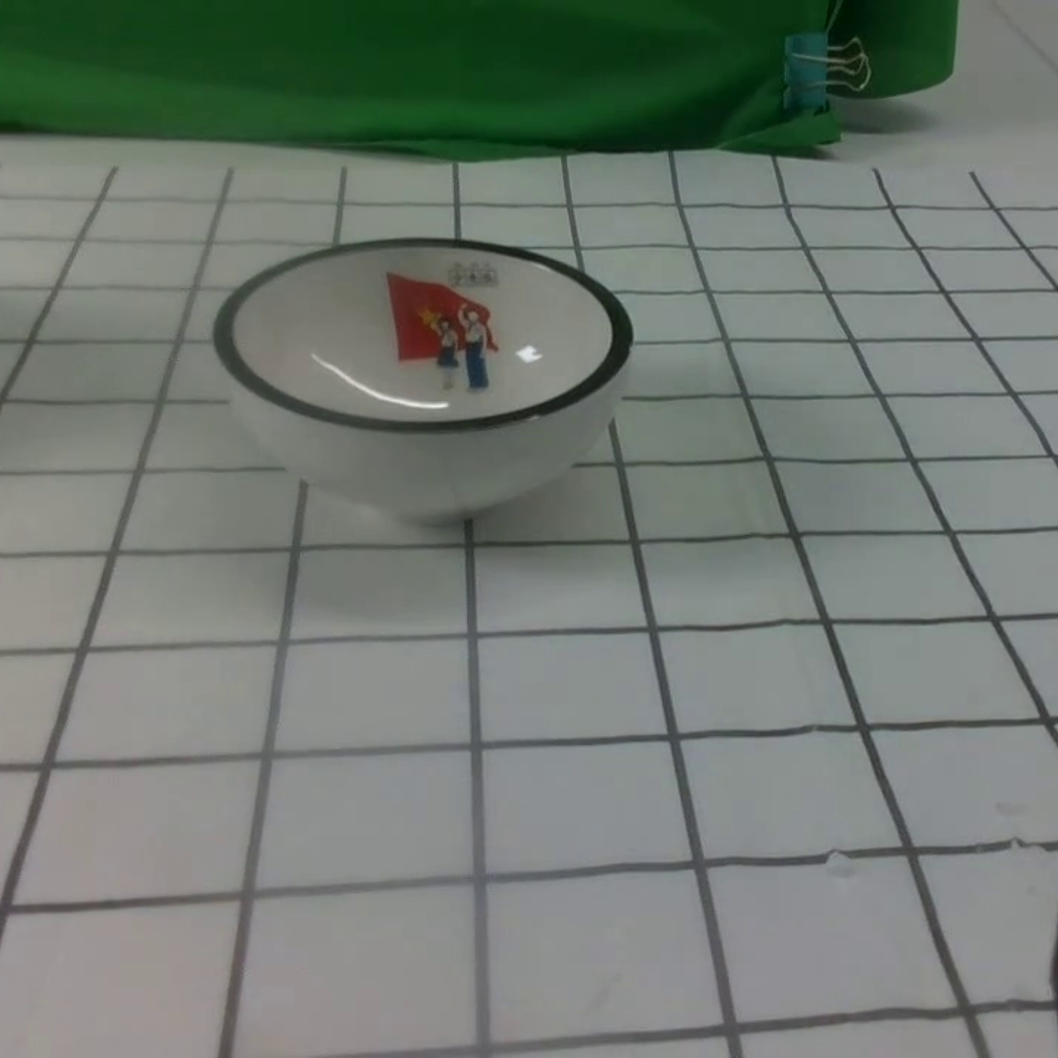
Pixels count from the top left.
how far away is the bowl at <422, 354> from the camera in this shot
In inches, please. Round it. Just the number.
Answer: 17
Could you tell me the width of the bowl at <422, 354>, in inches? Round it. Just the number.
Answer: 4
